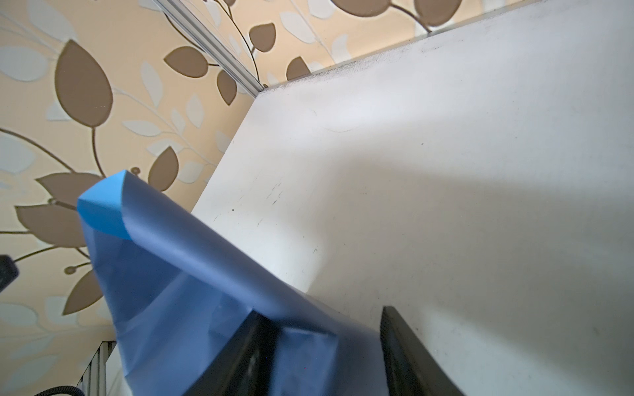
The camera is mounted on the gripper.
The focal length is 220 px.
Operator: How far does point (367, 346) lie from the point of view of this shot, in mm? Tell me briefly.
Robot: In this image, the depth of point (367, 346) is roughly 103 millimetres.
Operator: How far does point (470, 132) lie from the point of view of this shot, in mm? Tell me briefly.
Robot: In this image, the depth of point (470, 132) is roughly 216 millimetres.
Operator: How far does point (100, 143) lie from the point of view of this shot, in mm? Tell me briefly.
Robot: In this image, the depth of point (100, 143) is roughly 484 millimetres.
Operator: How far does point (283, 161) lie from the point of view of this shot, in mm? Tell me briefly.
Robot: In this image, the depth of point (283, 161) is roughly 398 millimetres.
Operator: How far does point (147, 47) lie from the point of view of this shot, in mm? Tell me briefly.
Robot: In this image, the depth of point (147, 47) is roughly 517 millimetres.
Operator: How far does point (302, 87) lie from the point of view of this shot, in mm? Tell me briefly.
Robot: In this image, the depth of point (302, 87) is roughly 488 millimetres.
